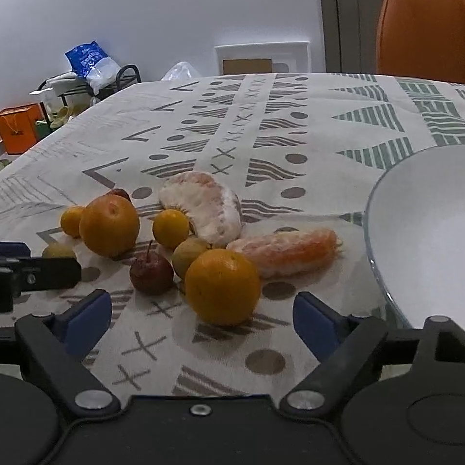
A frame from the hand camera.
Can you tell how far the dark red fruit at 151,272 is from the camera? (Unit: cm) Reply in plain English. From where the picture was taken, the dark red fruit at 151,272 is about 20.3 cm away.
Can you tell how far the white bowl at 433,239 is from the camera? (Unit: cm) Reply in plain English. From where the picture was taken, the white bowl at 433,239 is about 18.9 cm away.
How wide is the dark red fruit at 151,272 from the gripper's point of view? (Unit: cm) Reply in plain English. A gripper closing on the dark red fruit at 151,272 needs an opening of about 2.6 cm.
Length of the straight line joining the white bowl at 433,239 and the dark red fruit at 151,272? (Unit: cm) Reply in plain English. Straight-line distance, the white bowl at 433,239 to the dark red fruit at 151,272: 17.3 cm.
